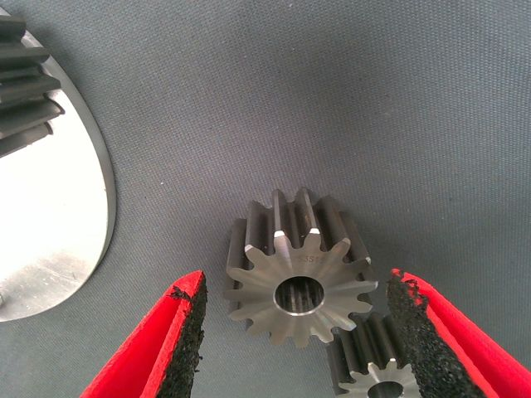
A gripper closing on the small gear seen at 299,261 needs an opening of about 0.042 metres.
